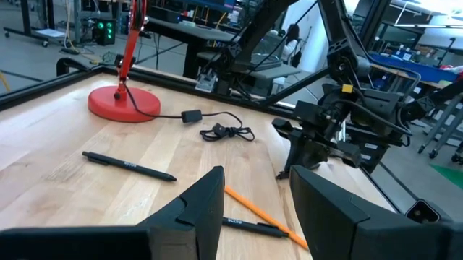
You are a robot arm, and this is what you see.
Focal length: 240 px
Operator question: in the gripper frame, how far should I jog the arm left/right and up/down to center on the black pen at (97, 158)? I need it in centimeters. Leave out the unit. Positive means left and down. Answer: (+21.6, +10.1)
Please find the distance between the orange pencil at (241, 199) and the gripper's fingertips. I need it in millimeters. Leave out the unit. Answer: 258
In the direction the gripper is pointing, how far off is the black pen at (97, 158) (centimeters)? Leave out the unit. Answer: 21.9
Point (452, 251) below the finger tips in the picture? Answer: yes
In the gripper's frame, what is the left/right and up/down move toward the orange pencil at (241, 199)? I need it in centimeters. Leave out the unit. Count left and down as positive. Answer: (-0.2, +16.1)
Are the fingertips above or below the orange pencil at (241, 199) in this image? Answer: above
